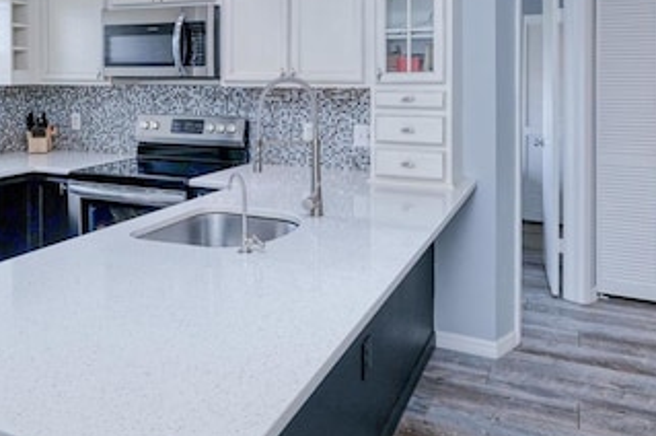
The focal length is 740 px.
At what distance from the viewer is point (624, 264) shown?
16.5ft

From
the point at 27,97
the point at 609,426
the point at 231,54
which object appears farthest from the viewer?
the point at 27,97

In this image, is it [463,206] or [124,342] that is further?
[463,206]

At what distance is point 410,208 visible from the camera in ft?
9.88

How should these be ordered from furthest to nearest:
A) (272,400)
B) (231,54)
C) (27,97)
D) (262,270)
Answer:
1. (27,97)
2. (231,54)
3. (262,270)
4. (272,400)

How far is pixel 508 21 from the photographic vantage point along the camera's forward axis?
3.81 m

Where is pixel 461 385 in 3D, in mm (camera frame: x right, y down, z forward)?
(593, 763, 3594)

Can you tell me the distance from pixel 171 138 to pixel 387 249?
8.03ft

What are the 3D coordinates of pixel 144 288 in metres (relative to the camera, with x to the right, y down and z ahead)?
(-0.45, 0.17, 1.79)

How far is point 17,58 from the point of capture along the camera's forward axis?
14.1 feet

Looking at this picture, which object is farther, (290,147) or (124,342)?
(290,147)

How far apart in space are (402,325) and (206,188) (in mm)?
1108

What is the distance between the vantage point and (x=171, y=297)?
1.74 m

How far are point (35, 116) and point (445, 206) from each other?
9.83 feet

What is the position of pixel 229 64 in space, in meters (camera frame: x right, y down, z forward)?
(-0.53, -0.82, 3.91)

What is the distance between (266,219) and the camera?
9.17ft

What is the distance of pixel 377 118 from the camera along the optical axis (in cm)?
370

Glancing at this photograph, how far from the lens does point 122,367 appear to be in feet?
4.28

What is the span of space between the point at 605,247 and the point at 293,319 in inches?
154

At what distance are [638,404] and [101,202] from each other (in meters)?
2.66

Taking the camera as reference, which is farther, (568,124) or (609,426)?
(568,124)

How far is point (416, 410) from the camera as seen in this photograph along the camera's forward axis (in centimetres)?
330

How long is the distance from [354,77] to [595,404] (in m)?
1.81
